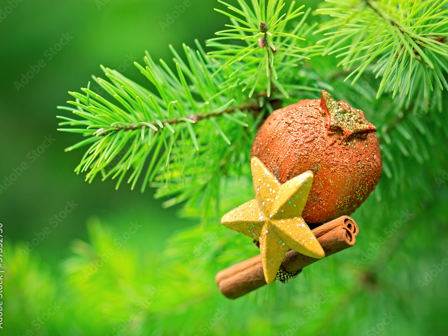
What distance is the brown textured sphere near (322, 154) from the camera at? Roughly 272 mm
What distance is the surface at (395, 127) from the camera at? Roughly 345 mm
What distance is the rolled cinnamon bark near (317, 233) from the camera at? Roughly 269 mm
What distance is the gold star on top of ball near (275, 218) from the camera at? Roughly 266 mm
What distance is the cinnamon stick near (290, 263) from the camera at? Roughly 283 mm
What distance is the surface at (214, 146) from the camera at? Roughly 331 mm
